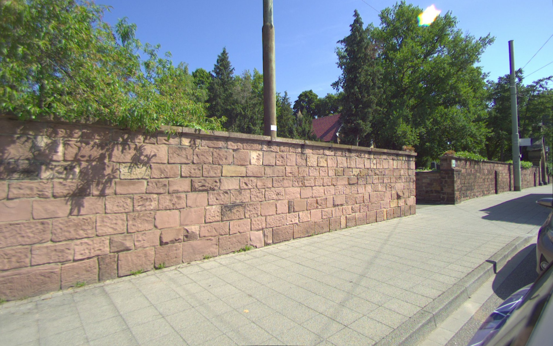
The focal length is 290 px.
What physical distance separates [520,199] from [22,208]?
1735cm

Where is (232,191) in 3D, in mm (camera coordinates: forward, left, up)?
(4748, 669, -342)

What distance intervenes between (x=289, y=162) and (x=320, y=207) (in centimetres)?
133

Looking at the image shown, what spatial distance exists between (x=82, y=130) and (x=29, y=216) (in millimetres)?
1046

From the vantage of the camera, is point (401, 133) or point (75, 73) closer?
point (75, 73)

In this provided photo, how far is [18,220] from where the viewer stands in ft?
9.96

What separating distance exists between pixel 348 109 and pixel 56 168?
55.5ft

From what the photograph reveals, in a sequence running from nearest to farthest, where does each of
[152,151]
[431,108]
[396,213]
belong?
[152,151] → [396,213] → [431,108]

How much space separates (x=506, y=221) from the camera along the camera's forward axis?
26.8 ft

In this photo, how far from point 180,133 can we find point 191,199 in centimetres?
95

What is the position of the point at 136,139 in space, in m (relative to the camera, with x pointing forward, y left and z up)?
(3.83, 1.83, 0.39)

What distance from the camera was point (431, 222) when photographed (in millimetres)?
7557

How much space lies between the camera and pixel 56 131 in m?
3.27

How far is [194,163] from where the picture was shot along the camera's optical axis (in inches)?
172

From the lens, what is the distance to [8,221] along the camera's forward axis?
297cm

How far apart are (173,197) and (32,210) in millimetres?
1557

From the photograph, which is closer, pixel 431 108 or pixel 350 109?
pixel 350 109

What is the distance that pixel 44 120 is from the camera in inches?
126

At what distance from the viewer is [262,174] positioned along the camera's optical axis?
518 centimetres

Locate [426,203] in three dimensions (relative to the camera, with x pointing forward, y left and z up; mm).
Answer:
(12836, -6914, -1453)

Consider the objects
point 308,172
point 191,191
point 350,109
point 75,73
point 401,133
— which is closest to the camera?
point 75,73

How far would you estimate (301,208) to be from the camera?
5.86 meters

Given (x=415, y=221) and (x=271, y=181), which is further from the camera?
(x=415, y=221)
